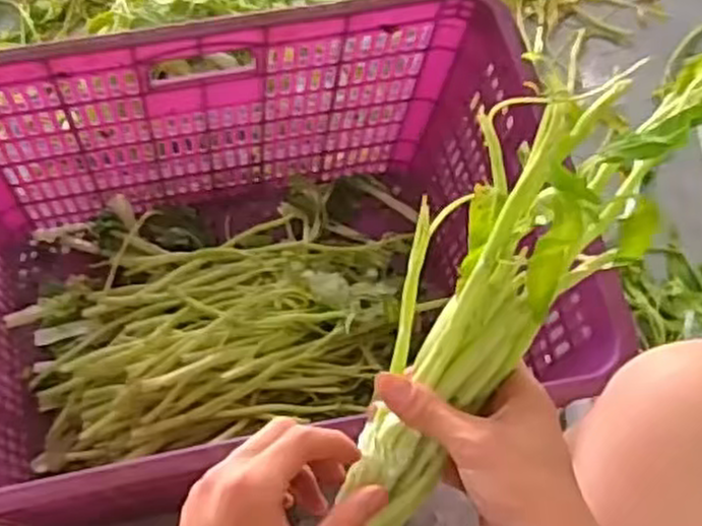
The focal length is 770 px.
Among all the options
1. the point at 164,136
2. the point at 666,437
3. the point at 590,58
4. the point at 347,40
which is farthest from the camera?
the point at 590,58

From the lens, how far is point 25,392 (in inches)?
37.10

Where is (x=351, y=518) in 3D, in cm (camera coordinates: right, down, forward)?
(-0.1, 13.6, 41.8)

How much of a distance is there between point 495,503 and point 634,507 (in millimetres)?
80

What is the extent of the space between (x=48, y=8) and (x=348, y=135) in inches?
21.86

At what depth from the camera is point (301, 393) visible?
0.84 m

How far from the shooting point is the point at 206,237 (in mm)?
1037

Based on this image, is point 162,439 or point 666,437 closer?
point 666,437

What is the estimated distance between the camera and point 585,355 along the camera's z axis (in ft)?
2.34

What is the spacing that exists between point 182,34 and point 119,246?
1.178 ft

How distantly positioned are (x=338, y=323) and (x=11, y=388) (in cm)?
40.9

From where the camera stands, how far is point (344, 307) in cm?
86.6

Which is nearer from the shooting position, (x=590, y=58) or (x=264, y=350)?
(x=264, y=350)

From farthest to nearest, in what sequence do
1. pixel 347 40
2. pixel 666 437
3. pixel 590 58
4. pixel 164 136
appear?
pixel 590 58, pixel 164 136, pixel 347 40, pixel 666 437

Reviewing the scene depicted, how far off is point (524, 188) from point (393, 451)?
0.17 meters

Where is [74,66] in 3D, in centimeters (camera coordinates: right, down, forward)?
(-26.6, -18.9, 71.6)

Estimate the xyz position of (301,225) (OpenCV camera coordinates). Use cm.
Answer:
(-7.1, -5.1, 105.4)

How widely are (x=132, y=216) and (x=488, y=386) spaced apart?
2.194ft

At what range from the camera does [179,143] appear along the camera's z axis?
90.4 cm

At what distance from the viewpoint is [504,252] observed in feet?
1.41

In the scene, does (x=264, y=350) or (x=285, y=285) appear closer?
(x=264, y=350)

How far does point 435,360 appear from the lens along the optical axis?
1.465ft

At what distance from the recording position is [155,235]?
3.260 ft
